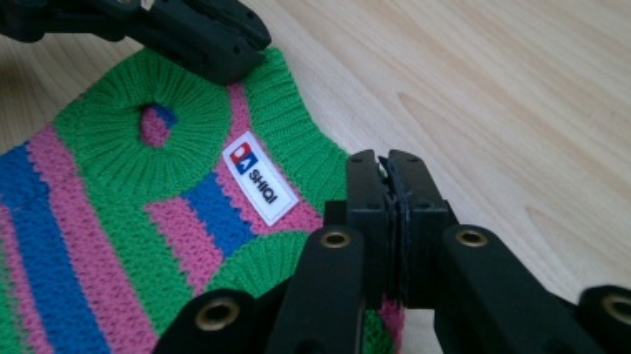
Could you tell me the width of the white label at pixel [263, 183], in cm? Roughly 1.4 centimetres.
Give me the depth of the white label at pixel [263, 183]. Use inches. Roughly 4.8 inches.
